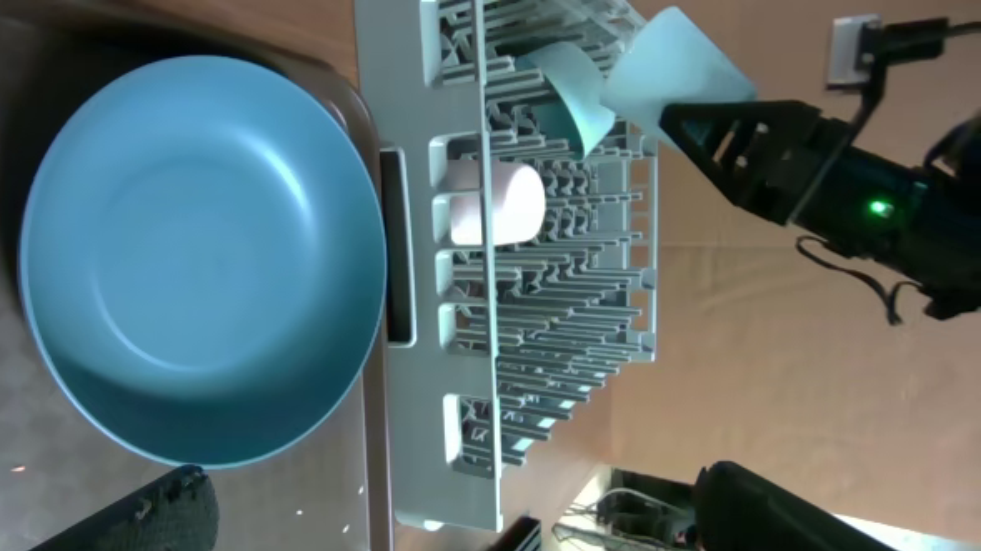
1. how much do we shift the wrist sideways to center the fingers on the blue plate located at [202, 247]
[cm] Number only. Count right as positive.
-13.9
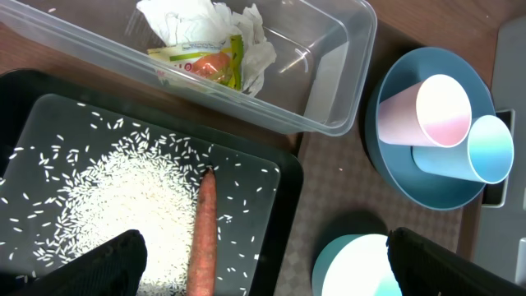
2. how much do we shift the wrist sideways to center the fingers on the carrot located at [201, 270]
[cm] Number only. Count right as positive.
-5.9
